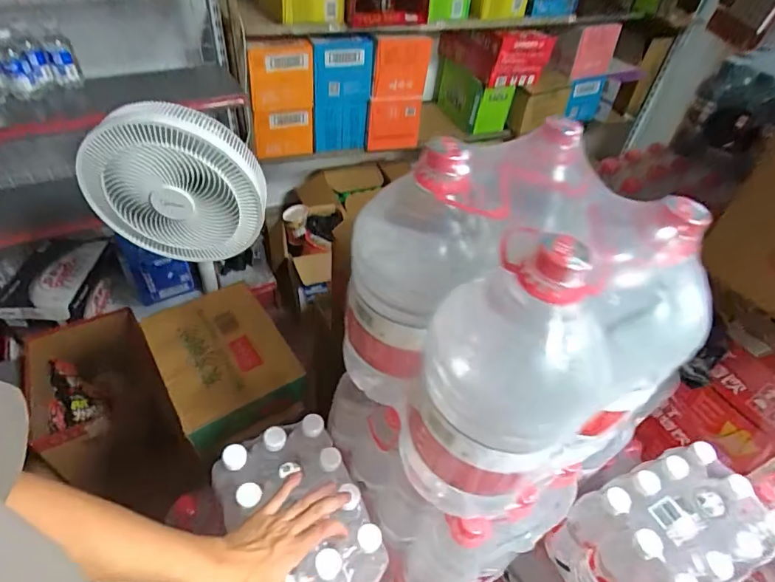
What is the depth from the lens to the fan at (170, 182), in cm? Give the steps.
Edges: (77, 181), (265, 181)
Real size parallel to the image plane ~ 38.1 cm
Size in pixels = 265 - 77 = 188 px
Focal length ~ 460 px
Depth = focal length * real size / size in pixels = 460 * 38.1 / 188 = 93.2 cm
